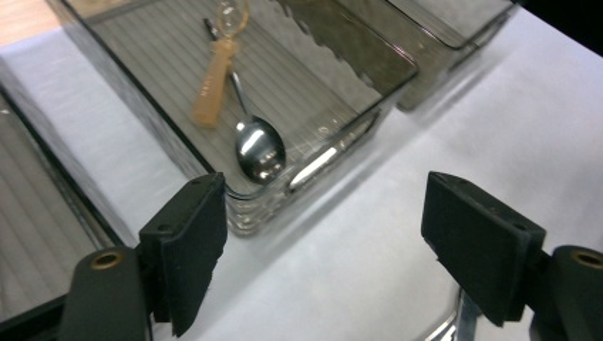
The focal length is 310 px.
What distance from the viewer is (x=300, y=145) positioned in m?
0.252

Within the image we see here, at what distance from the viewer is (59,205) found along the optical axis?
0.201m

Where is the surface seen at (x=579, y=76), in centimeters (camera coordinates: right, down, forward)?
(32.2, -11.0, 35.5)

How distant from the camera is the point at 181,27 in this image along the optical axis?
292 millimetres

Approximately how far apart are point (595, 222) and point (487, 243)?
11.11 inches

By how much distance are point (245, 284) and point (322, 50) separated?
196mm

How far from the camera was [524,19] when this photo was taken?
1.274 feet

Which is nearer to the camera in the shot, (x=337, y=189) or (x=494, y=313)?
(x=494, y=313)

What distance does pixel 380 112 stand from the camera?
0.211 metres

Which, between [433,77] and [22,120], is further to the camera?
[433,77]

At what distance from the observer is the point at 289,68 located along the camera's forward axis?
0.288m

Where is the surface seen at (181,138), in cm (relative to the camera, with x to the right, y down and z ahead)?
(-6.0, -1.6, 15.5)

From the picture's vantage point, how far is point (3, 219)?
192 millimetres

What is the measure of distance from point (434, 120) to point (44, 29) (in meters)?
0.358

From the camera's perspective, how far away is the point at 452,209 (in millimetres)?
86

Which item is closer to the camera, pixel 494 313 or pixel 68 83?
pixel 494 313

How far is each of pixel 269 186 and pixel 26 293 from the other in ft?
0.521

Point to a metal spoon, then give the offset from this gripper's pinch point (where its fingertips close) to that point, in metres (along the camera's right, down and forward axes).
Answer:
(259,149), offset (-0.042, -0.024, 0.123)

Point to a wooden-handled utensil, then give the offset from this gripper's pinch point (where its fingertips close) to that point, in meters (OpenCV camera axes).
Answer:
(212, 88), offset (-0.079, -0.072, 0.127)
